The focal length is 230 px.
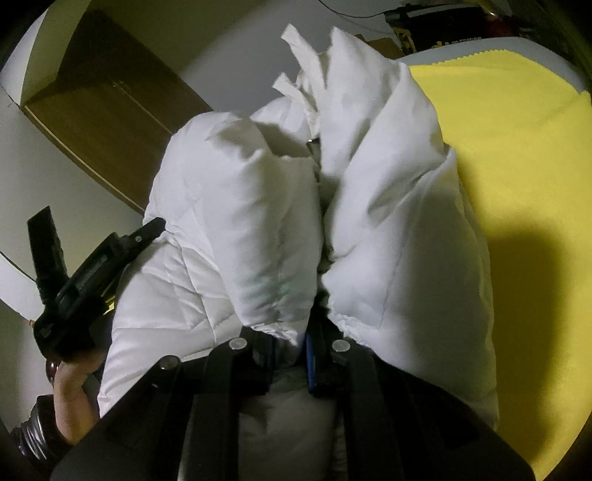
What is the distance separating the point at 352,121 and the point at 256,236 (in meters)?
0.06

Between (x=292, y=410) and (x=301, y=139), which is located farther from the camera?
(x=301, y=139)

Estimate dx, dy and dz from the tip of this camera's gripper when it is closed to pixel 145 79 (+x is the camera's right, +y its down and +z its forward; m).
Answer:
(-1.026, -1.147, 0.836)

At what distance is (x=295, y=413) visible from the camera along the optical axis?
0.233 ft

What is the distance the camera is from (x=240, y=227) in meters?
0.08

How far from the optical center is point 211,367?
7.0cm

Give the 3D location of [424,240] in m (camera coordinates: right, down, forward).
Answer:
(0.049, -0.001, 0.077)

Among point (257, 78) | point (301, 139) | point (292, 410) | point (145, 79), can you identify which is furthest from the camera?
point (257, 78)

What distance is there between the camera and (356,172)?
8.4 centimetres

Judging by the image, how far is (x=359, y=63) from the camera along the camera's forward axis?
0.240 feet

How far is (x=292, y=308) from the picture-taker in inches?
3.69

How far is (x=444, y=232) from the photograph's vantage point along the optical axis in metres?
0.08

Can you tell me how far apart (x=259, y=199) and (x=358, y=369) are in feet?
0.23

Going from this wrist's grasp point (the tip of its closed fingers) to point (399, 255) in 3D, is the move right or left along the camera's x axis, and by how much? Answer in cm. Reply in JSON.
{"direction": "right", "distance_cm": 3.7}

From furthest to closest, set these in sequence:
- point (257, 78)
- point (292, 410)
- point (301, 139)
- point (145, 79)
point (257, 78), point (145, 79), point (301, 139), point (292, 410)

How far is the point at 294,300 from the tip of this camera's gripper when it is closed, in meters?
0.04

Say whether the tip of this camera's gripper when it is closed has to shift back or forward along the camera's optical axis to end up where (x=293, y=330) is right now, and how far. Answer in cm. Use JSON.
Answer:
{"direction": "back", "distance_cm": 3.6}

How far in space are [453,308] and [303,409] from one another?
0.238 ft

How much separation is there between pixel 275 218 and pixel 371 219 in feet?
0.12

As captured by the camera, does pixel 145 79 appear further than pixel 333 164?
Yes

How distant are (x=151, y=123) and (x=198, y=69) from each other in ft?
2.38

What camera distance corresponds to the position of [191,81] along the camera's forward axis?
1350 millimetres

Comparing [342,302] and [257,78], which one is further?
[257,78]

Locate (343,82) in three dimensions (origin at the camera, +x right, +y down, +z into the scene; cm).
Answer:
(2.0, -6.8, 7.7)

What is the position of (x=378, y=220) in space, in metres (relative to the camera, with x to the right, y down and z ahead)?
(0.031, -0.008, 0.081)

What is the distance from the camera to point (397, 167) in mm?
77

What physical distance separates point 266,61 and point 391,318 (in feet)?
5.97
